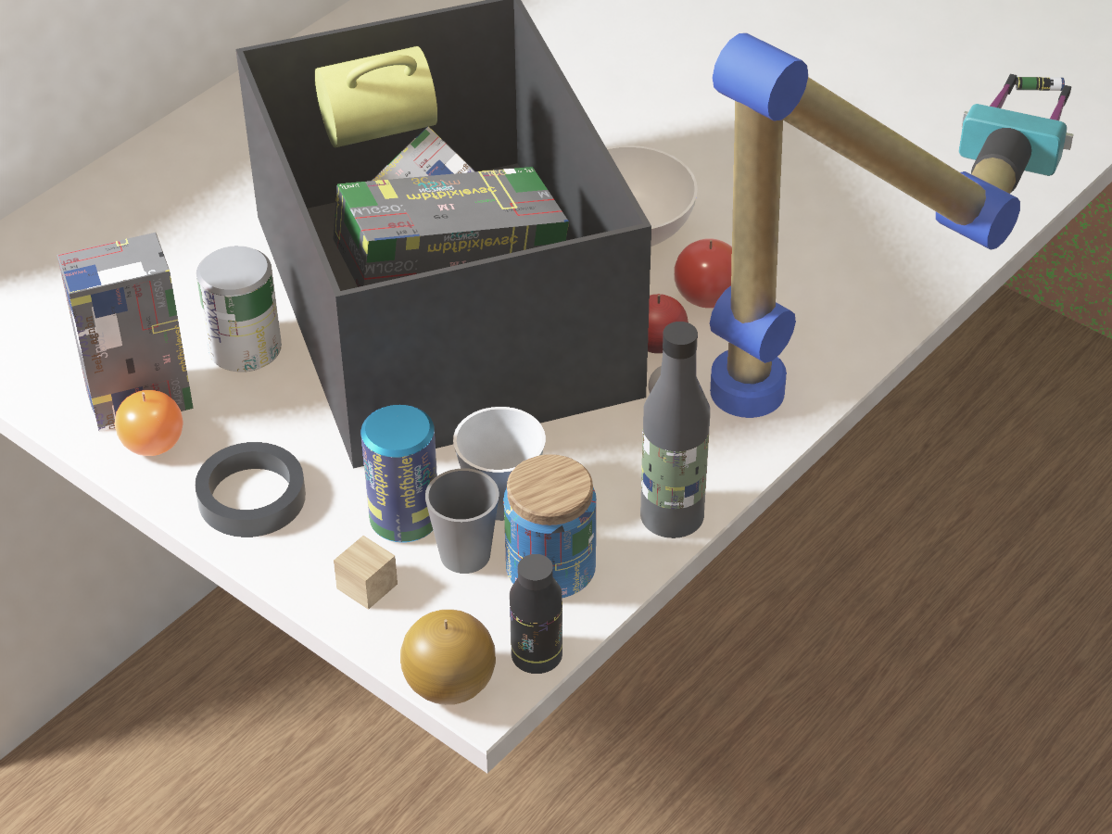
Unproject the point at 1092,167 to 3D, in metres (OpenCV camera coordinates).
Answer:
(0.593, -0.276, 2.436)

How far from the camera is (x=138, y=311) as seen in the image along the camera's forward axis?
206.6 cm

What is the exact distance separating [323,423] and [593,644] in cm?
38.2

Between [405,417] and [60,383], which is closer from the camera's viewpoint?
[405,417]

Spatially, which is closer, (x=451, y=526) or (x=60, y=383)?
(x=451, y=526)

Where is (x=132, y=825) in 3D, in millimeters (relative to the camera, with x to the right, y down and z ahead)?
(-530, 512, 2759)

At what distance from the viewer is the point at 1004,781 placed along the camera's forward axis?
2798 millimetres

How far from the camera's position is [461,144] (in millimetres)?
2398

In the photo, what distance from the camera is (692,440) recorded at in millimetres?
1960

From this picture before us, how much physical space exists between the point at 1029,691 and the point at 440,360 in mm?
1194

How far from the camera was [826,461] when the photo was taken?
3.204 metres

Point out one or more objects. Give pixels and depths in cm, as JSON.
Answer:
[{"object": "box", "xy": [125, 323], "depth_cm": 207.0}, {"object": "battery", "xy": [1040, 83], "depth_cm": 235.4}]

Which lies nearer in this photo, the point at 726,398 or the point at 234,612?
the point at 726,398

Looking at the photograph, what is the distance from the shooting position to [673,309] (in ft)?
7.197

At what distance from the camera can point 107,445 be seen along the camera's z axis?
213.7 cm

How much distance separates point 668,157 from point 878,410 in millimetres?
1017

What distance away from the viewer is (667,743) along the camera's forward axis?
2844mm

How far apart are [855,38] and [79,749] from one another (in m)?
1.330
